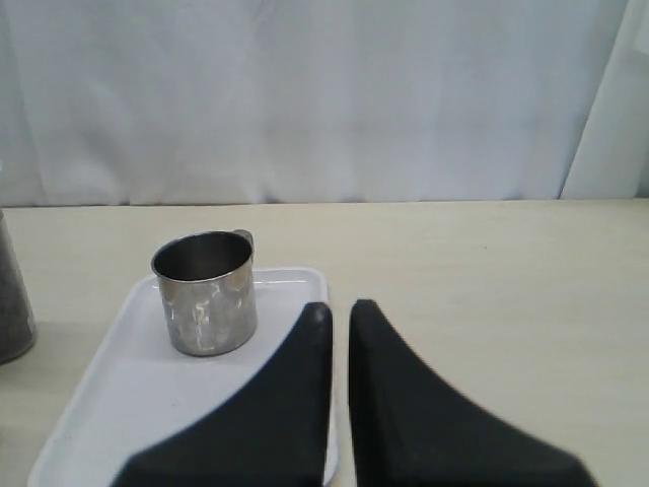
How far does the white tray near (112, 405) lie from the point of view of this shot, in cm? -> 38.5 centimetres
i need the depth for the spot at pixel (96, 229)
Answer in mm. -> 655 millimetres
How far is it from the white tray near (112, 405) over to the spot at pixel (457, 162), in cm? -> 51.1 centimetres
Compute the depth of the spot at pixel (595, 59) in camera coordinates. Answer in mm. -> 616 millimetres
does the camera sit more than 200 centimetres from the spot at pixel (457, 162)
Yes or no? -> No
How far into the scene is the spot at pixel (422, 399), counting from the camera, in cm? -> 7.4 centimetres
